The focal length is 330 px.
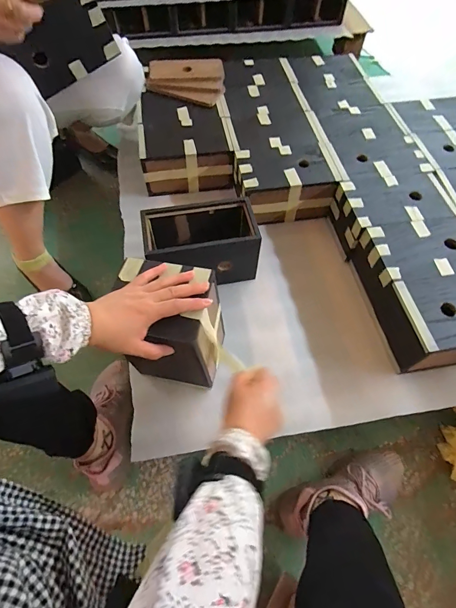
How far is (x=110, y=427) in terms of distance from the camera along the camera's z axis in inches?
24.16

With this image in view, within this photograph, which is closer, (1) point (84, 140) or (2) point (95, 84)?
(2) point (95, 84)

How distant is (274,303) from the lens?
717 millimetres

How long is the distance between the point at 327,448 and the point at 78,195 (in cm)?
99.8

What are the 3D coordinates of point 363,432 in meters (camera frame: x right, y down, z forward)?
(0.284, 0.269, 0.701)

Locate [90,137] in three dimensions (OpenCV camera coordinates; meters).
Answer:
(-0.431, -0.519, 1.046)

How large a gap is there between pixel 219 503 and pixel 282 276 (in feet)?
1.694

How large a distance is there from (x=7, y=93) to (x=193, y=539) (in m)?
0.703

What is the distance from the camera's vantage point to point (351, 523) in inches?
18.69

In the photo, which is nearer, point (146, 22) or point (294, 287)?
point (294, 287)

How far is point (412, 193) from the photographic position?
716 millimetres

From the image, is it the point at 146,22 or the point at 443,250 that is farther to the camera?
the point at 146,22

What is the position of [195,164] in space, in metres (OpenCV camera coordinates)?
(-0.077, -0.332, 0.798)

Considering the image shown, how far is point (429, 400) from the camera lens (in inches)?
23.50

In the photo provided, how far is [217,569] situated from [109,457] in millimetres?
390

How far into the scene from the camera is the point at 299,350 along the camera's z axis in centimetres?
67.4

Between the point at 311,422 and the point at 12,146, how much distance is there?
71.8 cm

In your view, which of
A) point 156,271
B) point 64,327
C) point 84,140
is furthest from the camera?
point 84,140

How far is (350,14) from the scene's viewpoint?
52.67 inches

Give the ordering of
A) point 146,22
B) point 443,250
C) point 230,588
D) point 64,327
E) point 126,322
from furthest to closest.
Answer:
point 146,22 → point 443,250 → point 126,322 → point 64,327 → point 230,588

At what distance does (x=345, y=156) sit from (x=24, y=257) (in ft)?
2.506

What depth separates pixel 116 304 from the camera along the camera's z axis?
1.348ft

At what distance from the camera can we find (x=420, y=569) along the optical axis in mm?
605
